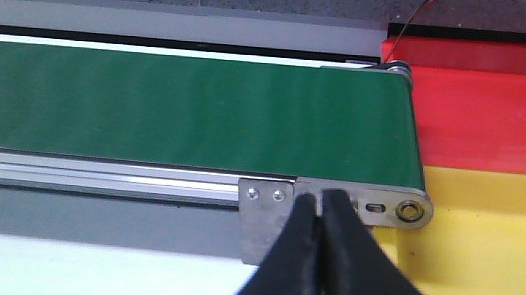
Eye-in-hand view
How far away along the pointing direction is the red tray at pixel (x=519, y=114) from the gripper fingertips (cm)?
Around 36.8 cm
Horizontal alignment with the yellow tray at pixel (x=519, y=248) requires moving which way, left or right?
Right
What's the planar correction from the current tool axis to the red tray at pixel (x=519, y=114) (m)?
Right 0.200 m / down 0.122 m
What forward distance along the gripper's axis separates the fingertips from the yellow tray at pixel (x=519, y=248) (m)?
Around 0.185 m
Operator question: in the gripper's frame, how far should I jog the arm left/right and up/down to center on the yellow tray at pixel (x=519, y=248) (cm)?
Right 13.4 cm / down 14.6 cm
